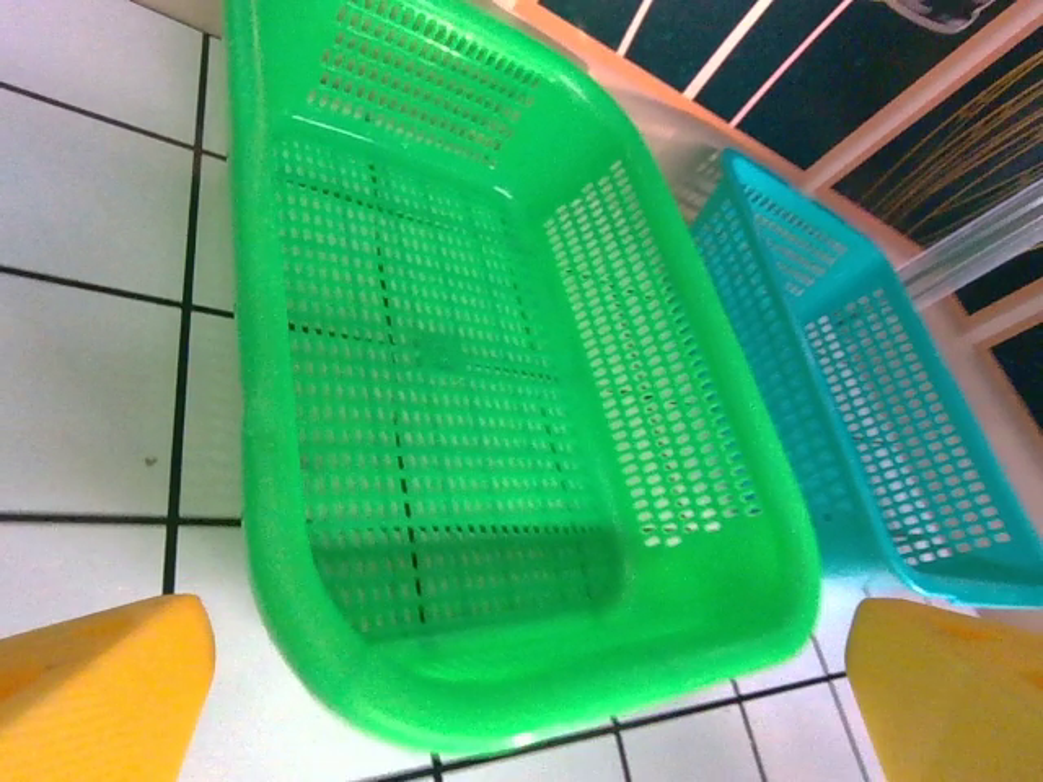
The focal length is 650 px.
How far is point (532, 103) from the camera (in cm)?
42.1
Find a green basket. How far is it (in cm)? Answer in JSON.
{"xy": [527, 514], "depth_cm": 33.8}
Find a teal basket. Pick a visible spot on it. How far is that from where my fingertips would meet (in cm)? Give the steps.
Where the fingertips would meet: at (528, 629), depth ≈ 9.4 cm
Teal basket: at (906, 492), depth ≈ 55.3 cm
Forward = object depth − fingertip depth = 55.3 − 9.4 = 45.9 cm
Right of the fingertips ≈ 33.4 cm
Down from the fingertips ≈ 5.1 cm
Total distance = √(forward² + right² + down²) = √(45.9² + 33.4² + 5.1²) = 57.0 cm
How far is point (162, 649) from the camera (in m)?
0.082
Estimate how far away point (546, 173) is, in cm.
44.7
